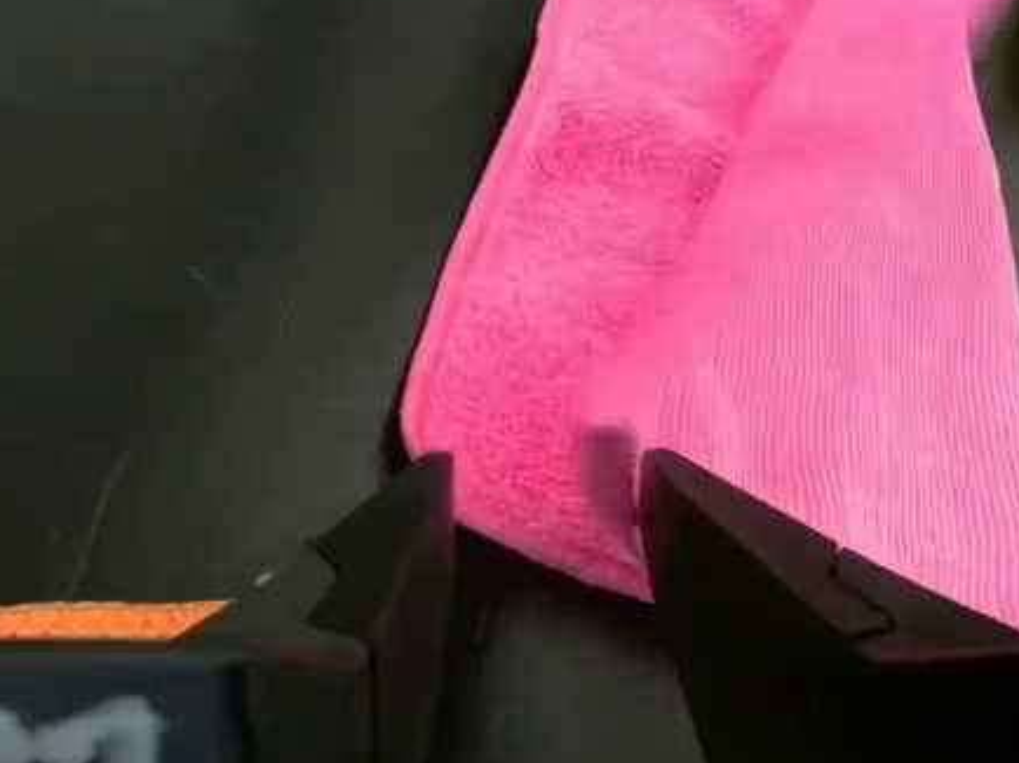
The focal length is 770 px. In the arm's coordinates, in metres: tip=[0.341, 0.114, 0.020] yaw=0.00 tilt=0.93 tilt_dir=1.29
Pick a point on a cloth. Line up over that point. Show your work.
Cloth: at (73, 620)
Going straight down, the gripper lands at: (482, 530)
Error right in the image ≈ -0.059 m
Error up in the image ≈ -0.019 m
Image right, in the arm's axes = (cos(yaw), sin(yaw)) = (cos(0.00), sin(0.00)) = (1.000, 0.000)
Image up, in the arm's axes = (-sin(yaw), cos(yaw)) = (0.000, 1.000)
Move = error right × image right + error up × image up = -0.059 × (1.000, 0.000) + (-0.019) × (0.000, 1.000) = (-0.059, -0.019) m
Target = tip + move = (0.341, 0.114) + (-0.059, -0.019) = (0.282, 0.095) m
Length of the move = √((-0.059)² + (-0.019)²) = 0.062 m
Lined up before moving (within 0.02 m)? 0.062 ≥ 0.02, so no
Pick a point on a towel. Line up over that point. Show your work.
Towel: at (726, 292)
Going straight down, the gripper lands at: (482, 530)
Error right in the image ≈ 0.054 m
Error up in the image ≈ 0.056 m
Image right, in the arm's axes = (cos(yaw), sin(yaw)) = (cos(0.00), sin(0.00)) = (1.000, 0.000)
Image up, in the arm's axes = (-sin(yaw), cos(yaw)) = (0.000, 1.000)
Move = error right × image right + error up × image up = 0.054 × (1.000, 0.000) + 0.056 × (0.000, 1.000) = (0.054, 0.056) m
Target = tip + move = (0.341, 0.114) + (0.054, 0.056) = (0.395, 0.170) m
Length of the move = √(0.054² + 0.056²) = 0.078 m
Lined up before moving (within 0.02 m)? 0.078 ≥ 0.02, so no
